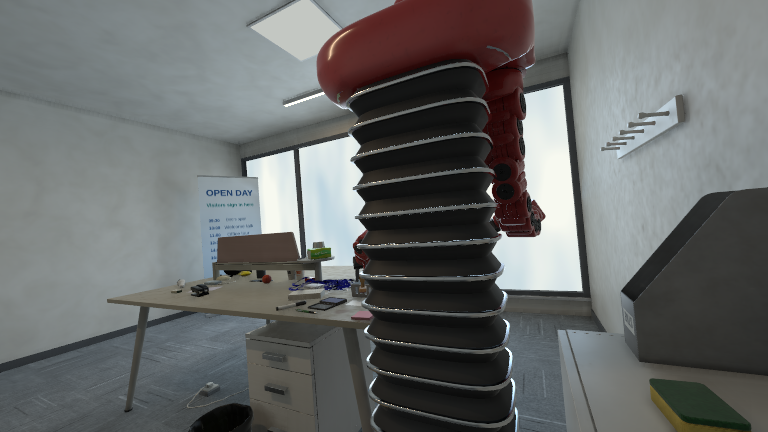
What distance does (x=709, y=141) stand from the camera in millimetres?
837

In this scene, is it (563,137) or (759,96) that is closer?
(759,96)

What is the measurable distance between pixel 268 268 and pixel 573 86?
126.57 inches

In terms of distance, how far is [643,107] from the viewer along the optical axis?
1266 millimetres

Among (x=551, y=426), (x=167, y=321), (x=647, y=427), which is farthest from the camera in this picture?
(x=167, y=321)

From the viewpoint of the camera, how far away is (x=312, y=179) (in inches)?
181.33

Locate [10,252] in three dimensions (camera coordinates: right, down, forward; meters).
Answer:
(-3.623, 0.354, 2.853)

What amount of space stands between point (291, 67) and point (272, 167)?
239.7cm

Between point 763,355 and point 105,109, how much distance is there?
5142mm

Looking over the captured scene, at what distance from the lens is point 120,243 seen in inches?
142.48

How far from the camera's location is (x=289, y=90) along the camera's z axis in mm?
3366

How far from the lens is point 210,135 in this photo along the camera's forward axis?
182.98 inches

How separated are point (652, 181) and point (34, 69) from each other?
458.0 cm

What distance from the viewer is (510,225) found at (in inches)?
35.98

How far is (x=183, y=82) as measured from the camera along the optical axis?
3011 mm

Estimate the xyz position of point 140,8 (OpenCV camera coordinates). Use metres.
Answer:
(-1.668, -1.422, 2.015)

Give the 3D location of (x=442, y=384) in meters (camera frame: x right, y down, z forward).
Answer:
(0.119, 0.341, 0.596)

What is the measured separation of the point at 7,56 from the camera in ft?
7.867

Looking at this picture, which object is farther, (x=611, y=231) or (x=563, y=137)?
(x=563, y=137)

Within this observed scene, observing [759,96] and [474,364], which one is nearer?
[474,364]

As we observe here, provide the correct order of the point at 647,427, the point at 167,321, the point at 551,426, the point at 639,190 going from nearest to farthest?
the point at 647,427, the point at 639,190, the point at 551,426, the point at 167,321

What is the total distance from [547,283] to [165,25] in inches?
163.12

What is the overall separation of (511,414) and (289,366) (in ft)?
3.528
